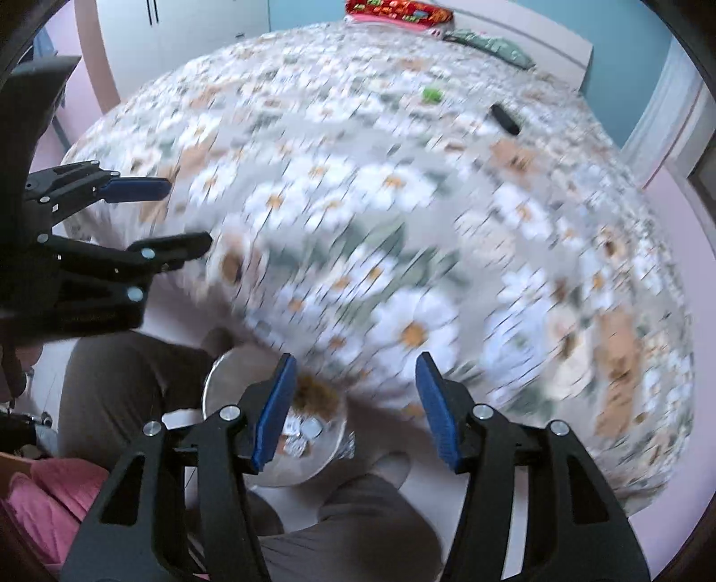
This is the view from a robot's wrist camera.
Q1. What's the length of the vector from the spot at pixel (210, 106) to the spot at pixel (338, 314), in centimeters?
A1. approx. 48.2 centimeters

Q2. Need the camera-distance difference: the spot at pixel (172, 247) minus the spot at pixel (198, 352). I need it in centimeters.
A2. approx. -43.7 centimeters

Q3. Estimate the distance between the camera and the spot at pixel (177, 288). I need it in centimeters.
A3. approx. 29.2 centimeters

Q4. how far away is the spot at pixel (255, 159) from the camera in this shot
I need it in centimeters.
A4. approx. 27.6 centimeters

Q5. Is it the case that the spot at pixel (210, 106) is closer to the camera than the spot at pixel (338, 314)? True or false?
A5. false

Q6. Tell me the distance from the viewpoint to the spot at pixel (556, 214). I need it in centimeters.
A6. approx. 27.1 centimeters

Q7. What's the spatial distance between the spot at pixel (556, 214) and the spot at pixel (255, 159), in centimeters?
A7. approx. 37.6 centimeters

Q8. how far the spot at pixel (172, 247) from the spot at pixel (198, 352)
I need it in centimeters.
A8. approx. 53.9 centimeters

